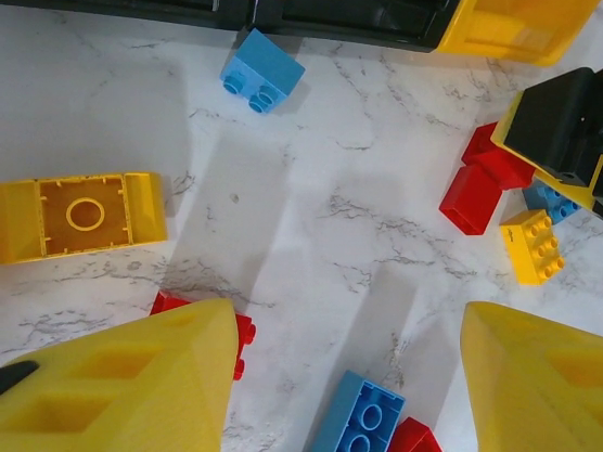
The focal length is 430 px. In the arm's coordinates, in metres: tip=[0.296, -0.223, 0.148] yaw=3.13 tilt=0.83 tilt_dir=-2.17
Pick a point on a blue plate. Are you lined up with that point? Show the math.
Blue plate: at (363, 420)
Where the gripper would land if it went straight down: (210, 282)
Error right in the image: about 0.080 m
Error up in the image: about -0.073 m
Image right, in the arm's axes = (cos(yaw), sin(yaw)) = (cos(3.13), sin(3.13)) = (-1.000, 0.012)
Image up, in the arm's axes = (-sin(yaw), cos(yaw)) = (-0.012, -1.000)
Move = error right * image right + error up * image up = 0.080 * (-1.000, 0.012) + (-0.073) * (-0.012, -1.000) = (-0.079, 0.074) m
New position = tip + move = (0.296, -0.223) + (-0.079, 0.074) = (0.217, -0.149) m
Length of the move = sqrt((-0.079)^2 + 0.074^2) = 0.108 m
Lined up (within 0.02 m)? 0.108 >= 0.02, so no
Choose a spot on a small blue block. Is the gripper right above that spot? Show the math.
Small blue block: at (262, 69)
Where the gripper would land if it went straight down: (210, 282)
Error right in the image: about 0.012 m
Error up in the image: about 0.102 m
Image right, in the arm's axes = (cos(yaw), sin(yaw)) = (cos(3.13), sin(3.13)) = (-1.000, 0.012)
Image up, in the arm's axes = (-sin(yaw), cos(yaw)) = (-0.012, -1.000)
Move = error right * image right + error up * image up = 0.012 * (-1.000, 0.012) + 0.102 * (-0.012, -1.000) = (-0.013, -0.102) m
New position = tip + move = (0.296, -0.223) + (-0.013, -0.102) = (0.283, -0.325) m
Length of the move = sqrt((-0.013)^2 + (-0.102)^2) = 0.103 m
Lined up (within 0.02 m)? 0.103 >= 0.02, so no
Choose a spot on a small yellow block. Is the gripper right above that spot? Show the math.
Small yellow block: at (531, 246)
Where the gripper would land if it went straight down: (210, 282)
Error right in the image: about 0.220 m
Error up in the image: about 0.021 m
Image right, in the arm's axes = (cos(yaw), sin(yaw)) = (cos(3.13), sin(3.13)) = (-1.000, 0.012)
Image up, in the arm's axes = (-sin(yaw), cos(yaw)) = (-0.012, -1.000)
Move = error right * image right + error up * image up = 0.220 * (-1.000, 0.012) + 0.021 * (-0.012, -1.000) = (-0.220, -0.018) m
New position = tip + move = (0.296, -0.223) + (-0.220, -0.018) = (0.076, -0.241) m
Length of the move = sqrt((-0.220)^2 + (-0.018)^2) = 0.221 m
Lined up (within 0.02 m)? 0.221 >= 0.02, so no
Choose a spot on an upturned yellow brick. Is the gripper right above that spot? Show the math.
Upturned yellow brick: at (81, 216)
Where the gripper would land if it went straight down: (210, 282)
Error right in the image: about -0.057 m
Error up in the image: about 0.029 m
Image right, in the arm's axes = (cos(yaw), sin(yaw)) = (cos(3.13), sin(3.13)) = (-1.000, 0.012)
Image up, in the arm's axes = (-sin(yaw), cos(yaw)) = (-0.012, -1.000)
Move = error right * image right + error up * image up = -0.057 * (-1.000, 0.012) + 0.029 * (-0.012, -1.000) = (0.057, -0.030) m
New position = tip + move = (0.296, -0.223) + (0.057, -0.030) = (0.353, -0.253) m
Length of the move = sqrt(0.057^2 + (-0.030)^2) = 0.064 m
Lined up (within 0.02 m)? 0.064 >= 0.02, so no
